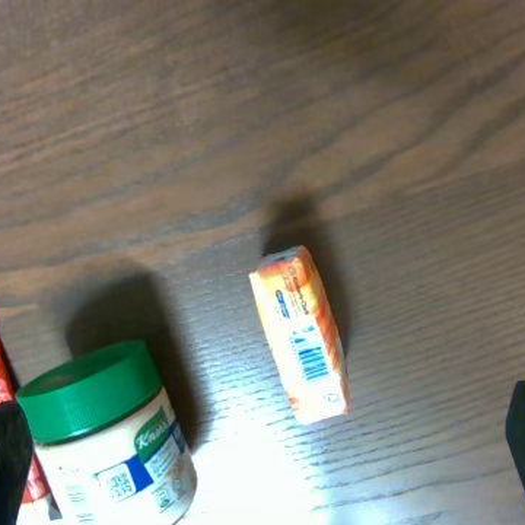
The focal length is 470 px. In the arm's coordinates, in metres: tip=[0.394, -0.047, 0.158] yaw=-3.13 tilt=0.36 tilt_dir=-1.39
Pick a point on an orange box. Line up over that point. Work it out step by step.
Orange box: pixel (292, 301)
Going straight down, the gripper lands at: (273, 320)
Gap right in the picture ≈ 0.008 m
Gap up in the picture ≈ 0.009 m
Picture right, in the arm's axes = (cos(yaw), sin(yaw)) = (cos(-3.13), sin(-3.13)) = (-1.000, -0.012)
Picture up, in the arm's axes = (-sin(yaw), cos(yaw)) = (0.012, -1.000)
Move = gap right * picture right + gap up * picture up = 0.008 * (-1.000, -0.012) + 0.009 * (0.012, -1.000) = (-0.008, -0.009) m
Target = tip + move = (0.394, -0.047) + (-0.008, -0.009) = (0.386, -0.056) m
Length of the move = sqrt((-0.008)^2 + (-0.009)^2) = 0.012 m
Lined up already (within 0.02 m)? 0.012 < 0.02, so yes
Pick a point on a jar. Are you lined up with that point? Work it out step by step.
Jar: pixel (110, 445)
Going straight down, the gripper lands at: (273, 320)
Gap right in the picture ≈ -0.072 m
Gap up in the picture ≈ -0.056 m
Picture right, in the arm's axes = (cos(yaw), sin(yaw)) = (cos(-3.13), sin(-3.13)) = (-1.000, -0.012)
Picture up, in the arm's axes = (-sin(yaw), cos(yaw)) = (0.012, -1.000)
Move = gap right * picture right + gap up * picture up = -0.072 * (-1.000, -0.012) + (-0.056) * (0.012, -1.000) = (0.071, 0.057) m
Target = tip + move = (0.394, -0.047) + (0.071, 0.057) = (0.465, 0.010) m
Length of the move = sqrt(0.071^2 + 0.057^2) = 0.091 m
Lined up (within 0.02 m)? 0.091 >= 0.02, so no
